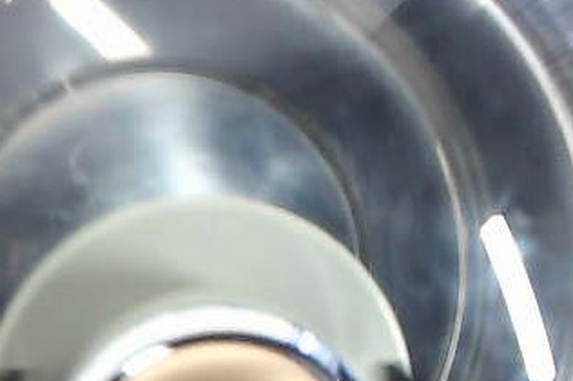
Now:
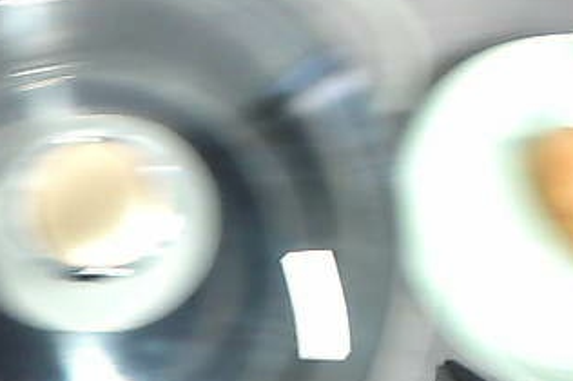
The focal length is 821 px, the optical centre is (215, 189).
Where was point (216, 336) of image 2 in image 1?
hidden
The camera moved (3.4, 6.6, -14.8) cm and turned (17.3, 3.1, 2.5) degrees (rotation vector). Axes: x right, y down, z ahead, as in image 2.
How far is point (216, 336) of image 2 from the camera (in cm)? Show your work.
Same point in image 1: hidden, so can't triangulate
Estimated depth: about 40.4 cm
